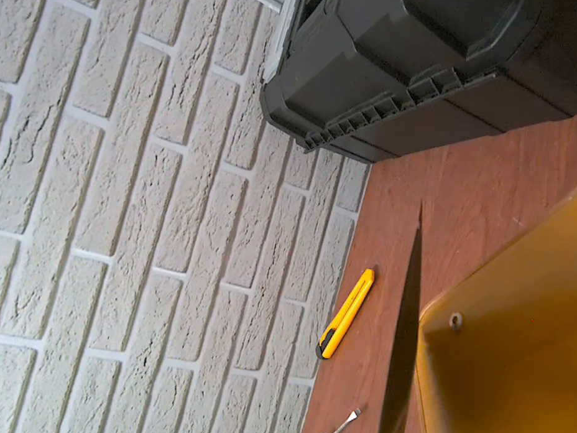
How far into the scene is the spot at pixel [461, 233], counting from the camera (centimeters)? Format: JSON
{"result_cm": 39.0}
Which is nearest the camera out of the spot at pixel [135, 27] and the spot at pixel [268, 84]? Format: JSON
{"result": "spot at pixel [268, 84]"}
What distance separates the spot at pixel [68, 22] from the camera (centimeters)? Format: JSON
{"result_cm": 60.7}
How far back from the lens is the spot at pixel [364, 311] (centimeters)? Format: JSON
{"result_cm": 53.3}
What is the Euclidean distance between the spot at pixel [68, 22] and the spot at pixel [364, 311] (centimeters)? Format: JSON
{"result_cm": 49.7}
